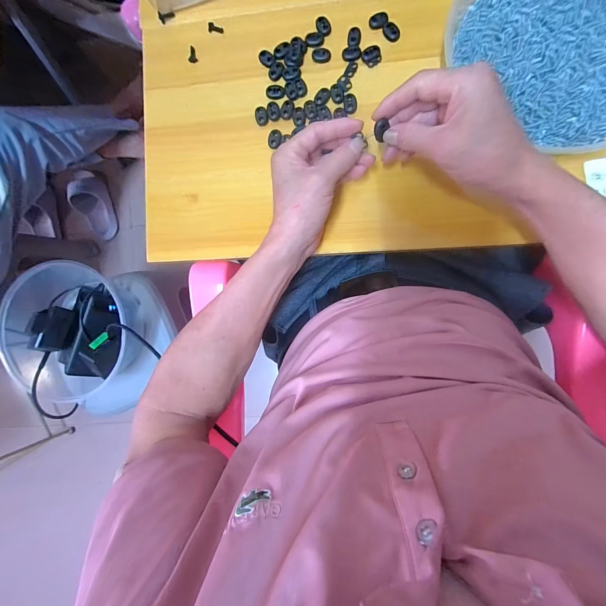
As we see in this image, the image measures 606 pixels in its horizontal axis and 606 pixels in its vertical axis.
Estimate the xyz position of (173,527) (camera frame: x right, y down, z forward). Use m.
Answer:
(-0.090, 0.156, 0.203)

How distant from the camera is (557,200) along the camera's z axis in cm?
23.9

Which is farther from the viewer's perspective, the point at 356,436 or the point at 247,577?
the point at 356,436

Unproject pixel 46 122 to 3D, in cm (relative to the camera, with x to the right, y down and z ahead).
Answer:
(-53.7, -37.8, 61.4)

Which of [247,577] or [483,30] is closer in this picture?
[247,577]

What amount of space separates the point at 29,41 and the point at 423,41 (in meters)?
0.865

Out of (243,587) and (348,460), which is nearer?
(243,587)

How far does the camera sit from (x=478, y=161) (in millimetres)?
241

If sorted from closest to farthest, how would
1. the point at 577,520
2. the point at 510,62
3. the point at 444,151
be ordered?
the point at 577,520 → the point at 444,151 → the point at 510,62

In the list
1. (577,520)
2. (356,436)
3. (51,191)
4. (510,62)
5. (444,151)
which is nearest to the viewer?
(577,520)

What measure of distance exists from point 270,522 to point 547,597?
0.139 metres

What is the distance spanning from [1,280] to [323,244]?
719mm

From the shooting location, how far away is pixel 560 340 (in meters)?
0.343

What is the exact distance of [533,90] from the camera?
29.7 centimetres

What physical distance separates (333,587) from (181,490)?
0.448ft

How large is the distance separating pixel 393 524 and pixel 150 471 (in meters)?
0.192

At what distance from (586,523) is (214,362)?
28.4 cm

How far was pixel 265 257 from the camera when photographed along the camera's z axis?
0.944 ft

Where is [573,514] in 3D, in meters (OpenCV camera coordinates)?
(0.145, 0.113, 0.157)

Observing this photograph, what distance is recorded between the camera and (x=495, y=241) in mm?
328

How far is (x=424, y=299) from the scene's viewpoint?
0.298 m

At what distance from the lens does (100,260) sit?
36.34 inches

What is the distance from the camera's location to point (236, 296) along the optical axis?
0.295 metres
